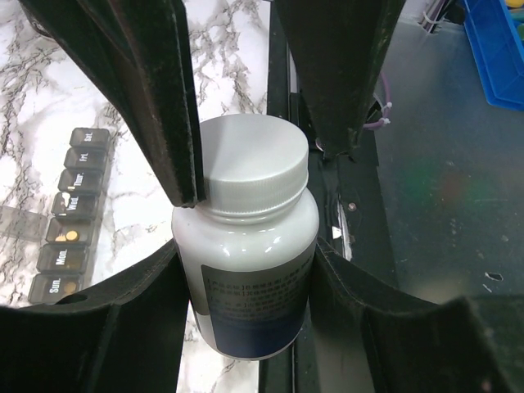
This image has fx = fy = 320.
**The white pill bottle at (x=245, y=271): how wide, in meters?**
0.045 m

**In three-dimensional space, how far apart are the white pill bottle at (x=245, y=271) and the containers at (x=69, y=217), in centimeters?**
29.3 cm

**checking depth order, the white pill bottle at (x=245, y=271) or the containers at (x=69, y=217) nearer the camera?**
the white pill bottle

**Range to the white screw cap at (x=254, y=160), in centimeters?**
8.6 cm

